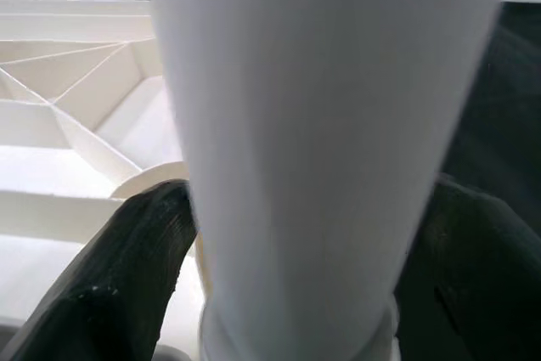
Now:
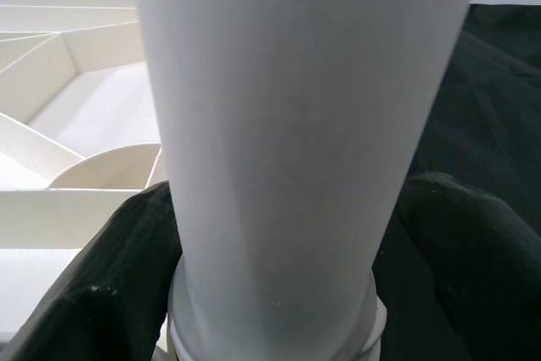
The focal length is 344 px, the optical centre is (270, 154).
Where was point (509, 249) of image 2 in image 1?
on the gripper
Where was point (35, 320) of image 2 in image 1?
on the gripper
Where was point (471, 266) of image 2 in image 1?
on the gripper
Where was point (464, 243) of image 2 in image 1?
on the gripper
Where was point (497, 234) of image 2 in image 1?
on the gripper
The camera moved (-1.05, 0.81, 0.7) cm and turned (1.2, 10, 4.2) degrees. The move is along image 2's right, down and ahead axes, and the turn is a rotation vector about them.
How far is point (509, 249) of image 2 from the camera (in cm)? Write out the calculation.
In image 1: it moves with the camera, so can't triangulate
Depth ≈ 6.1 cm
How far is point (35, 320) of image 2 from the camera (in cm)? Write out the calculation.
In image 1: it moves with the camera, so can't triangulate
Depth ≈ 5.5 cm
